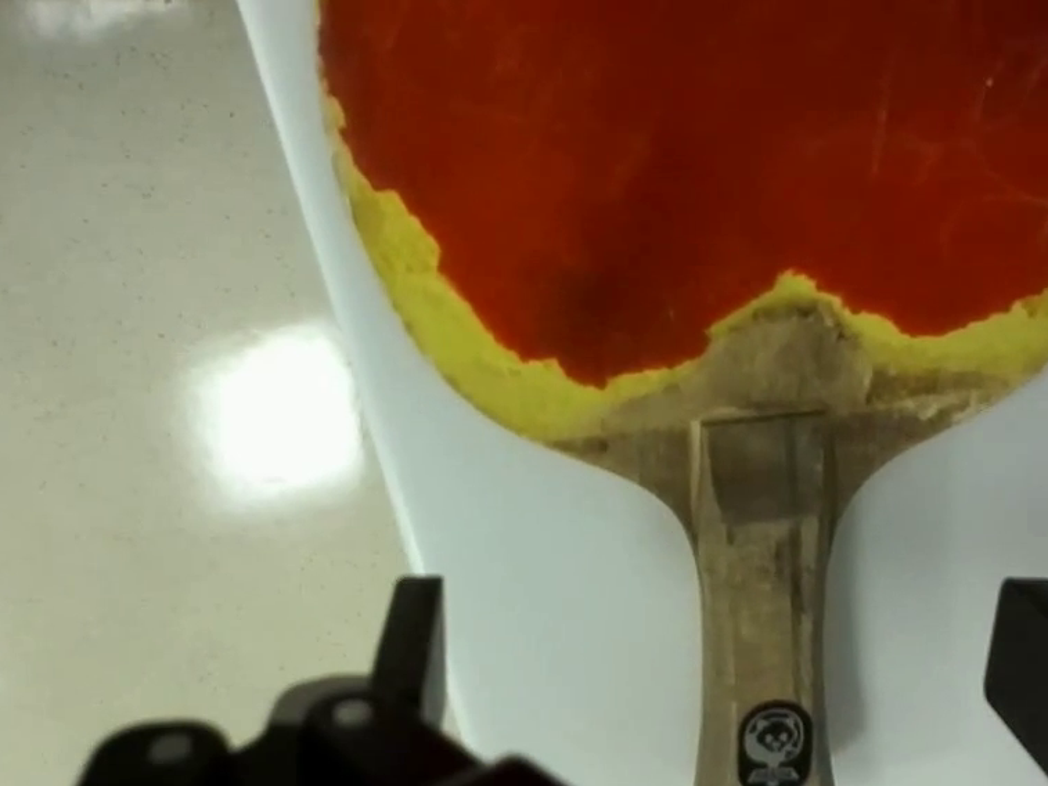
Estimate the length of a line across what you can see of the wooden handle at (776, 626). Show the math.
Actual span ≈ 2.3 cm
Edge pixels: (704, 626), (820, 626)
Apparent span = 820 - 704 = 116 px
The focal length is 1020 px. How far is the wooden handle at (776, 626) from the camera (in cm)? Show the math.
Depth = focal length · actual span / apparent span = 1020 · 2.3 / 116 = 20.2 cm
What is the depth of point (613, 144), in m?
0.172
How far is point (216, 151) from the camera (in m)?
1.036
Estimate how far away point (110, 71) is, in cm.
100.2
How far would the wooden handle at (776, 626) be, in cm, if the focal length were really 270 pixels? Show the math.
Depth = focal length · actual span / apparent span = 270 · 2.3 / 116 = 5.4 cm
